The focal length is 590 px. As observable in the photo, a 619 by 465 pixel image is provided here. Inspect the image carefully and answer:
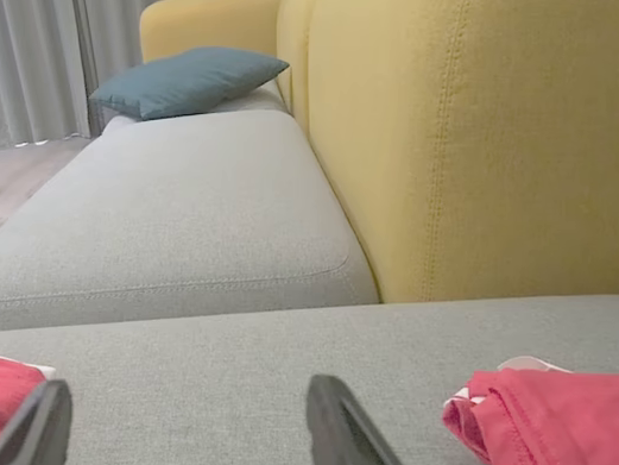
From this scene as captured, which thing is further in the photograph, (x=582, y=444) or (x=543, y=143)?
(x=543, y=143)

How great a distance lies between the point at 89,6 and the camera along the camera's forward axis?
139.48 inches

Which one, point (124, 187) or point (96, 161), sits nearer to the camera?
point (124, 187)

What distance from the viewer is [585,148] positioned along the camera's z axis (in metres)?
0.59

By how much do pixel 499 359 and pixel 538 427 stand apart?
0.14 m

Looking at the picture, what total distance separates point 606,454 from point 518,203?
1.205ft

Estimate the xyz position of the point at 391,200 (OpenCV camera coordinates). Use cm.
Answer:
(8.6, -3.2, 69.5)

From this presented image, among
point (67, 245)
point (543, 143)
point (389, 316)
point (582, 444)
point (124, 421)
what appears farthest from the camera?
point (67, 245)

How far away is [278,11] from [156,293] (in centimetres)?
236.7

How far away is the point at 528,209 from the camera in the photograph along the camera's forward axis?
0.60m

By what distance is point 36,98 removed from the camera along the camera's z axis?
3.63 m

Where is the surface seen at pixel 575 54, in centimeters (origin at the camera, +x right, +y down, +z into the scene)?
(21.1, -14.0, 56.5)

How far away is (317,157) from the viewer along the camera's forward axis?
4.314ft

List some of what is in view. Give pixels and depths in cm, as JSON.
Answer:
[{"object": "yellow backrest", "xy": [537, 100], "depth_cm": 57.4}]

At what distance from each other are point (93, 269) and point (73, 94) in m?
3.34

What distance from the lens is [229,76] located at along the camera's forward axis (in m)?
1.78

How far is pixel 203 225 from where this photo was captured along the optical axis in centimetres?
75.3

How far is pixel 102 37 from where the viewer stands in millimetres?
3597
